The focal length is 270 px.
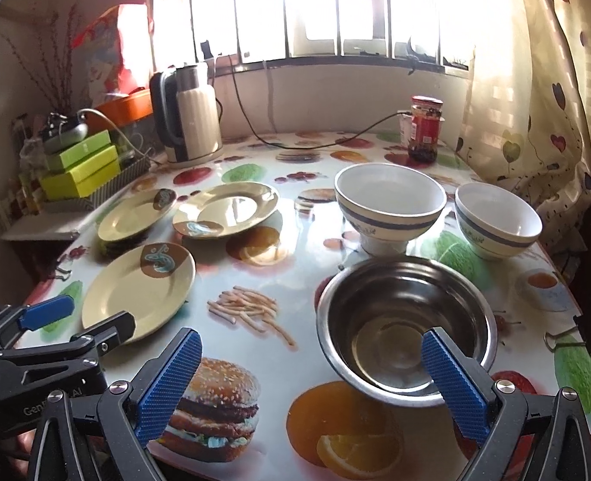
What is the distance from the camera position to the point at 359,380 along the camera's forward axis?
0.129 meters

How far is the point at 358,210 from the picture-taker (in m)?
0.221

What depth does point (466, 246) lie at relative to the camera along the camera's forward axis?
0.881 feet

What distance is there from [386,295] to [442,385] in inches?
5.11

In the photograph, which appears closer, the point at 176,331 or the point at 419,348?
the point at 419,348

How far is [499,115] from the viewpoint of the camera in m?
0.426

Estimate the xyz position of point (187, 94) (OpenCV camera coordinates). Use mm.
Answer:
(-237, -315, 478)

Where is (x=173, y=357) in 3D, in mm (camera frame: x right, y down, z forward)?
(-45, 42, 83)

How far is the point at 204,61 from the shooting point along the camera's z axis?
0.635m

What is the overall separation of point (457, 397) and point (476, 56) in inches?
28.86

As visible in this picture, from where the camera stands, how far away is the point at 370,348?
18.4 cm

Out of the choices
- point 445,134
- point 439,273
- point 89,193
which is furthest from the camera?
point 445,134

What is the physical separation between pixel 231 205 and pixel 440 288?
11.37 inches

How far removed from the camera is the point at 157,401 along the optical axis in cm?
6.6

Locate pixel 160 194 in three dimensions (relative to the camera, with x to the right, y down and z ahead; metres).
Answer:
(-0.236, -0.082, 0.417)

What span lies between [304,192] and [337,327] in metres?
0.260

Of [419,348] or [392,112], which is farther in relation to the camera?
[392,112]

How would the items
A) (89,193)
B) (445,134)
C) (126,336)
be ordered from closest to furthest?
(126,336) < (89,193) < (445,134)

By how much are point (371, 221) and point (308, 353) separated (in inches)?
4.72

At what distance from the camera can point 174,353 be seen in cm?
8.6

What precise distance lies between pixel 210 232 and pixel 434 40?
0.765 meters

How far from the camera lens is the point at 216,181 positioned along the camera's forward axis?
0.469 metres

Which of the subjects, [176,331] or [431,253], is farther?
[431,253]
